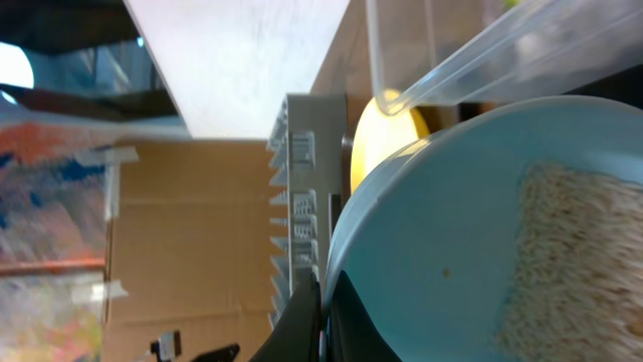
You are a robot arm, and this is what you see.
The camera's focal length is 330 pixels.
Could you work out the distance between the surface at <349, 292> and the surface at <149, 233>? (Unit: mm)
Approximately 1197 mm.
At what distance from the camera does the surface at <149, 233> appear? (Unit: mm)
Approximately 1109 mm.
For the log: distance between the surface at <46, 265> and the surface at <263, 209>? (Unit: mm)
Approximately 726 mm.
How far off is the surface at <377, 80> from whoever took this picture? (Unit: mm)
Approximately 168 mm.
